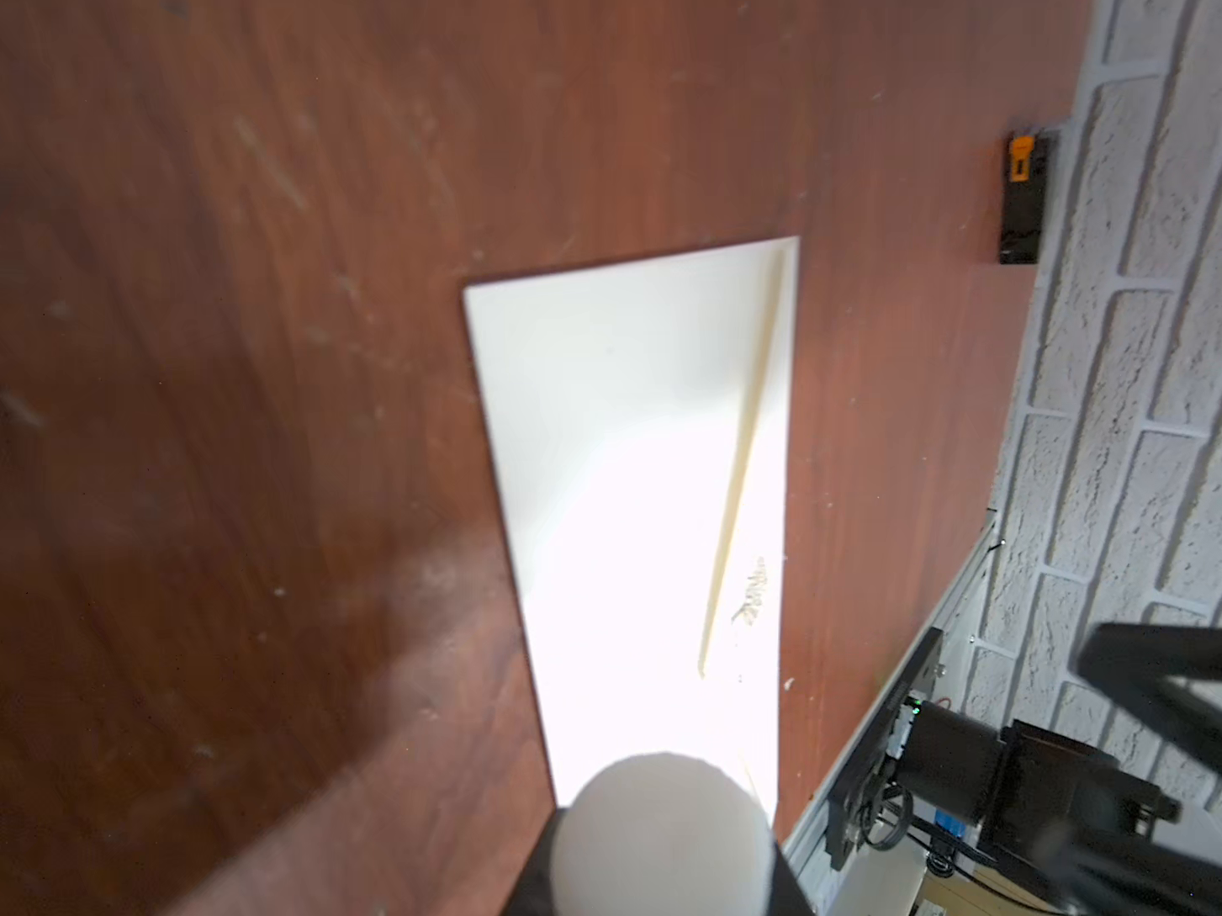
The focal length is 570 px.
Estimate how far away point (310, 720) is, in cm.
9.0
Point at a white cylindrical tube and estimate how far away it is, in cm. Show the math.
Pixel: (662, 844)
Endpoints: (551, 871), (770, 871)
Apparent span = 770 - 551 = 219 px
True span ~ 2.4 cm
Distance from the camera = focal length * true span / apparent span = 570 * 2.4 / 219 = 6.2 cm
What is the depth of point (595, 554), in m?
0.131
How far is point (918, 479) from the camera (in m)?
0.342
